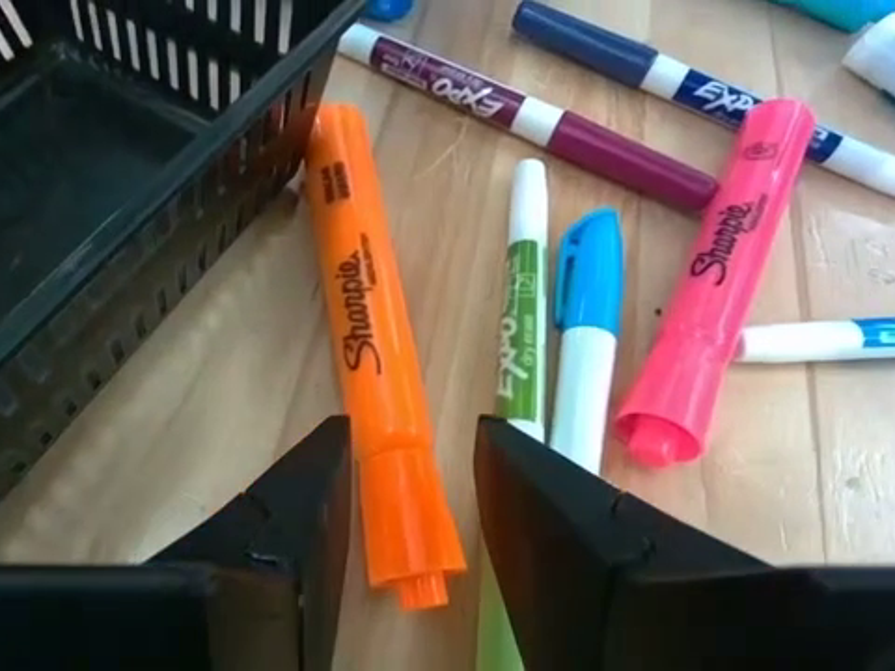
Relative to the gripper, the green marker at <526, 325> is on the right.
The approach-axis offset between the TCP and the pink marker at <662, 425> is 2.0 centimetres.
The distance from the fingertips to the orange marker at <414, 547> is 1.9 centimetres.
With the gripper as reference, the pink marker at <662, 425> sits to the right.
